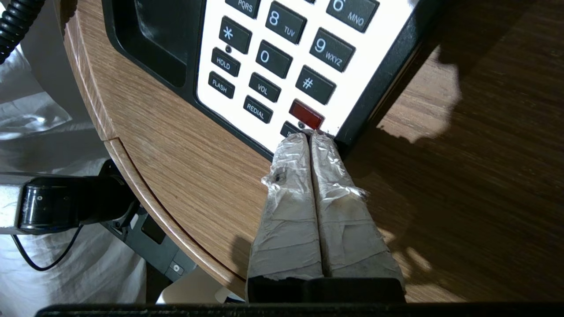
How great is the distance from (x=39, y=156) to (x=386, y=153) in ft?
2.03

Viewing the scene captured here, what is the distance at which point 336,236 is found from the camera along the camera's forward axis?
0.255ft

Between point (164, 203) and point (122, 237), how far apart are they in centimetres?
37.6

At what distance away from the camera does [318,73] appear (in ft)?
0.35

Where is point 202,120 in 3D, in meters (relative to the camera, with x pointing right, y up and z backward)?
(-0.055, 0.030, -0.198)

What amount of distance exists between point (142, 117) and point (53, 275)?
744mm

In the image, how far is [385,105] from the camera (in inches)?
5.30

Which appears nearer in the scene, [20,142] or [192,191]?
[192,191]

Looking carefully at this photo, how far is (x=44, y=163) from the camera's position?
52.9 centimetres

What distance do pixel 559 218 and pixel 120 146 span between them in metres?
0.31

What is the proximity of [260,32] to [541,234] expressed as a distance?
0.15m

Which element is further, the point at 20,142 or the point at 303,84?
the point at 20,142

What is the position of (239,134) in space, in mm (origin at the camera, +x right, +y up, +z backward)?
(-21, 15, -145)

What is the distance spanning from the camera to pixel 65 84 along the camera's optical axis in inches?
18.15

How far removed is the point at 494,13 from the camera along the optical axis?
10.3cm

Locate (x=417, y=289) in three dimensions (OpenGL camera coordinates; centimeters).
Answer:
(8.5, -7.8, -17.3)

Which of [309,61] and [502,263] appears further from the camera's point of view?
[502,263]

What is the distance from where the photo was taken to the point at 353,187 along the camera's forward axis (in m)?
0.09

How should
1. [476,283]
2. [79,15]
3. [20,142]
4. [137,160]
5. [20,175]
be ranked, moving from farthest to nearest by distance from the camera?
[20,142]
[20,175]
[137,160]
[79,15]
[476,283]

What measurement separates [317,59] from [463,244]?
0.403ft

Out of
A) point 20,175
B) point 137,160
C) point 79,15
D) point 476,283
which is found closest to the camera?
point 476,283

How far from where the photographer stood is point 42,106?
1.472 feet

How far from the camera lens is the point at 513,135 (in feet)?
0.38
